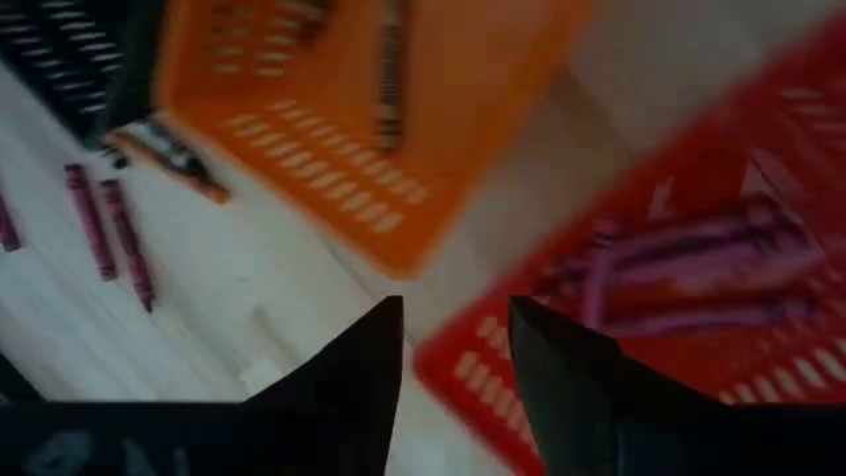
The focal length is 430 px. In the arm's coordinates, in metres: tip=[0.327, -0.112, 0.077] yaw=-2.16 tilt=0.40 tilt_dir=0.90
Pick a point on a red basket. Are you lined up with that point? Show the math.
Red basket: pixel (762, 146)
Where the gripper would land: (527, 229)
Offset right in the picture ≈ 0.077 m
Offset up in the picture ≈ 0.038 m
Picture right, in the arm's axes = (cos(yaw), sin(yaw)) = (cos(-2.16), sin(-2.16)) = (-0.556, -0.831)
Picture up, in the arm's axes = (-sin(yaw), cos(yaw)) = (0.831, -0.556)
Move = offset right × picture right + offset up × picture up = 0.077 × (-0.556, -0.831) + 0.038 × (0.831, -0.556) = (-0.011, -0.085) m
New position = tip + move = (0.327, -0.112) + (-0.011, -0.085) = (0.316, -0.197) m
Distance to move = √((-0.011)² + (-0.085)²) = 0.086 m
Lined up (within 0.02 m)? 0.086 ≥ 0.02, so no
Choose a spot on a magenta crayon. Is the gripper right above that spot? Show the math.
Magenta crayon: pixel (74, 172)
Where the gripper would land: (527, 229)
Offset right in the picture ≈ -0.281 m
Offset up in the picture ≈ 0.012 m
Picture right, in the arm's axes = (cos(yaw), sin(yaw)) = (cos(-2.16), sin(-2.16)) = (-0.556, -0.831)
Picture up, in the arm's axes = (-sin(yaw), cos(yaw)) = (0.831, -0.556)
Move = offset right × picture right + offset up × picture up = -0.281 × (-0.556, -0.831) + 0.012 × (0.831, -0.556) = (0.166, 0.227) m
New position = tip + move = (0.327, -0.112) + (0.166, 0.227) = (0.493, 0.115) m
Distance to move = √(0.166² + 0.227²) = 0.281 m
Lined up (within 0.02 m)? 0.281 ≥ 0.02, so no
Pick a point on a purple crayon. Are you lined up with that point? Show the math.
Purple crayon: pixel (754, 315)
Where the gripper would land: (527, 229)
Offset right in the picture ≈ 0.087 m
Offset up in the picture ≈ -0.025 m
Picture right, in the arm's axes = (cos(yaw), sin(yaw)) = (cos(-2.16), sin(-2.16)) = (-0.556, -0.831)
Picture up, in the arm's axes = (-sin(yaw), cos(yaw)) = (0.831, -0.556)
Move = offset right × picture right + offset up × picture up = 0.087 × (-0.556, -0.831) + (-0.025) × (0.831, -0.556) = (-0.069, -0.058) m
New position = tip + move = (0.327, -0.112) + (-0.069, -0.058) = (0.258, -0.170) m
Distance to move = √((-0.069)² + (-0.058)²) = 0.090 m
Lined up (within 0.02 m)? 0.090 ≥ 0.02, so no
